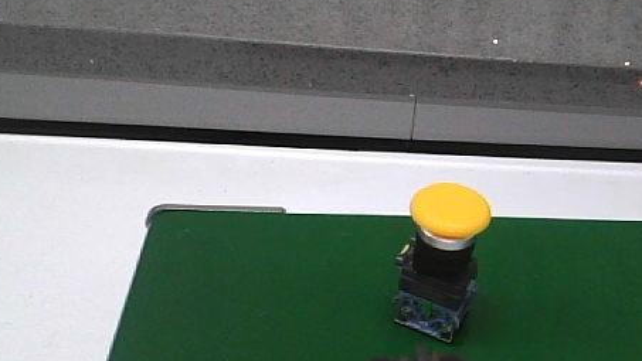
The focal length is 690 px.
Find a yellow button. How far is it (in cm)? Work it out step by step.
Location: (448, 210)
Endpoints: (411, 210), (489, 210)
Size in the image = 489 - 411 = 78 px
True size ~ 3.6 cm
Distance from the camera = focal length * true size / size in the image = 690 * 3.6 / 78 = 31.8 cm
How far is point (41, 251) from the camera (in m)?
0.473
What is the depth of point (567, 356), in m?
0.356
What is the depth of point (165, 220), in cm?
40.6
